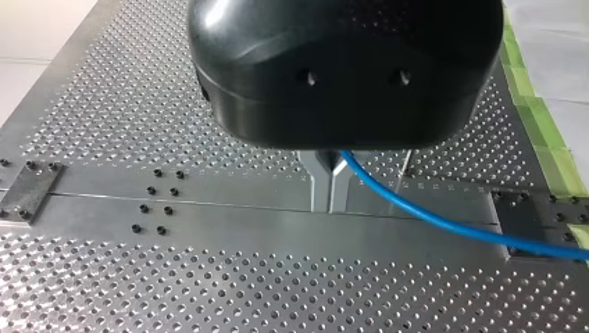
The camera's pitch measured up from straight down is 43°.
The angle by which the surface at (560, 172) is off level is 0°.
